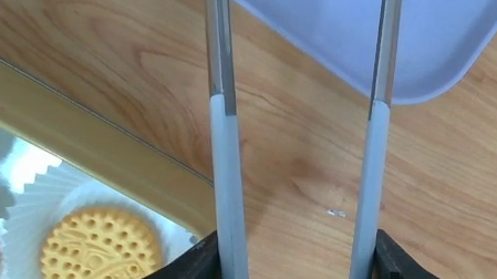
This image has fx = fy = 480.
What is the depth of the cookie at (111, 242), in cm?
19.9
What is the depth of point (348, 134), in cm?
21.7
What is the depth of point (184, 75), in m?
0.201
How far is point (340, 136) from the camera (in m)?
0.217
